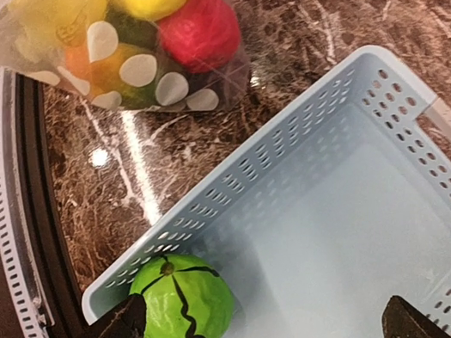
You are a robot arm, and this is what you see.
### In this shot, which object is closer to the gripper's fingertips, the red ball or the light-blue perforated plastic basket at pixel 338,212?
The light-blue perforated plastic basket

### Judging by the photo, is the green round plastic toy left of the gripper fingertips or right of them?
Left

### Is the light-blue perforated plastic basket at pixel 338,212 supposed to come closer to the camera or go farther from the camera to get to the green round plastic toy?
Closer

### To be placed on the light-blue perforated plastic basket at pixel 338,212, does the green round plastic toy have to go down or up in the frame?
Up

